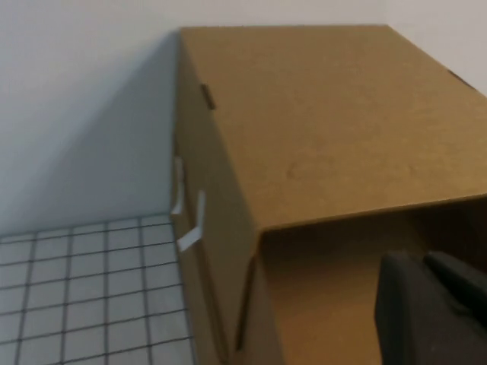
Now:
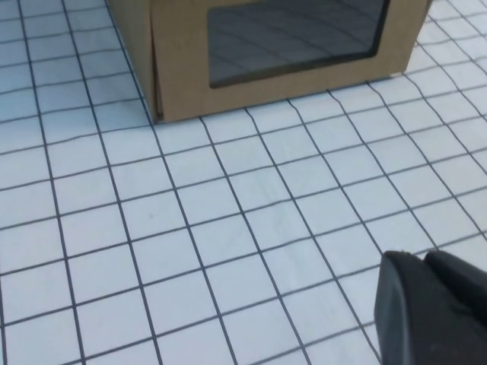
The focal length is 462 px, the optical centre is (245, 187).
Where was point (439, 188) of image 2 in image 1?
out of view
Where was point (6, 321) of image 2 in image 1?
out of view
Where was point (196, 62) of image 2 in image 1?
out of view
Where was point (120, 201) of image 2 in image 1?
out of view
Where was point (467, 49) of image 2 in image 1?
out of view
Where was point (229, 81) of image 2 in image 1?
out of view
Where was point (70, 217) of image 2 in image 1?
out of view
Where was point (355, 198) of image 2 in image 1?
out of view
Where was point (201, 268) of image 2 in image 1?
out of view
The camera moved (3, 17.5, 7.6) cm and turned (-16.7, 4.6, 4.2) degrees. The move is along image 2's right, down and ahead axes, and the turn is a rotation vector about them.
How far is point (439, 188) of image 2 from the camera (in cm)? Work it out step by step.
In image 1: out of view, so can't triangulate
Depth ~ 43.3 cm
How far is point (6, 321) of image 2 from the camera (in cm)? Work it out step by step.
In image 1: out of view, so can't triangulate
Depth ~ 33.3 cm
